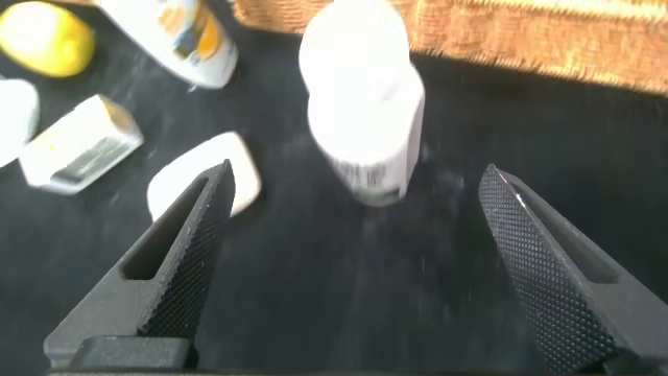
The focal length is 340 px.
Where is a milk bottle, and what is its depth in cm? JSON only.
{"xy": [363, 99], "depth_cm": 13.6}
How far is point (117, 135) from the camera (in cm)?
28.7
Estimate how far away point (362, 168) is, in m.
0.174
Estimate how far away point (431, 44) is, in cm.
26.3
